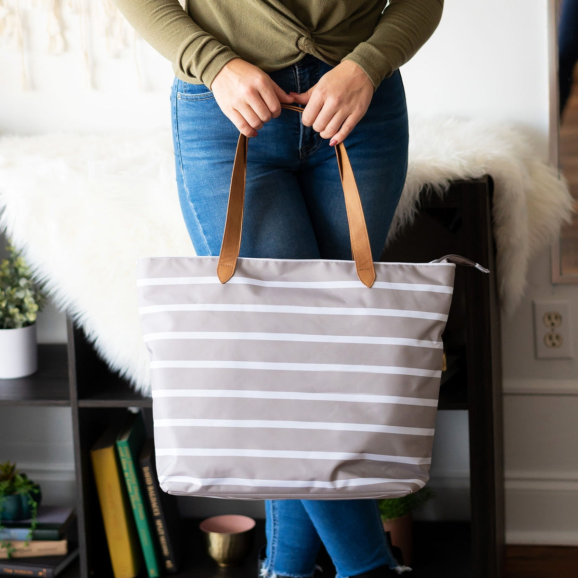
Query: The brass candle holder less wide than 0.2 m?
Result: Yes
Query: The striped tote bag less wide than 0.4 m?
Result: No
Query: Which is the far one, the striped tote bag or the book @ (162, 510)?
Result: book
